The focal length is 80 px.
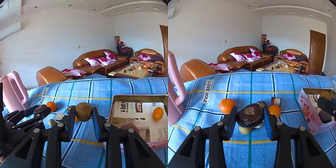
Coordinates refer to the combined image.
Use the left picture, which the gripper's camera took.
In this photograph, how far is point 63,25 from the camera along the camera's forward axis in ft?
6.745

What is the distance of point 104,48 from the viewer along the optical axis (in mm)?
3241

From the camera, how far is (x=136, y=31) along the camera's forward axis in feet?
8.434

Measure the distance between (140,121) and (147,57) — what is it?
3.315 metres

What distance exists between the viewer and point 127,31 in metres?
2.960

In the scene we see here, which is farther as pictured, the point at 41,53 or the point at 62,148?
the point at 41,53

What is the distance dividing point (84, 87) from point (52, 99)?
0.154 metres

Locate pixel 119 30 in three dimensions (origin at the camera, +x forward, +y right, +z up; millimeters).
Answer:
(3237, 1923, 2924)

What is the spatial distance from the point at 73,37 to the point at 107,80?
8.626ft

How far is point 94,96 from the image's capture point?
283 millimetres

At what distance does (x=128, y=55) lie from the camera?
10.051ft

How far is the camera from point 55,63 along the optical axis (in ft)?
7.321

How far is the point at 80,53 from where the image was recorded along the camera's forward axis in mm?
2657

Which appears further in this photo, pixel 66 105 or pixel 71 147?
pixel 66 105

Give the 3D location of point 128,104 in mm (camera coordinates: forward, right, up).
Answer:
(216, 142, -63)

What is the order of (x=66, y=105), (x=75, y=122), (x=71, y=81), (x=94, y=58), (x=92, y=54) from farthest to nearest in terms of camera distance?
(x=92, y=54)
(x=94, y=58)
(x=71, y=81)
(x=66, y=105)
(x=75, y=122)

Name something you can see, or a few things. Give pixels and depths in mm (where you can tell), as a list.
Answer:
- dark round fruit (130, 127)
- brown kiwi (83, 113): 105 mm
- pink box (162, 141)

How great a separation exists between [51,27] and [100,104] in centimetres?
264.8
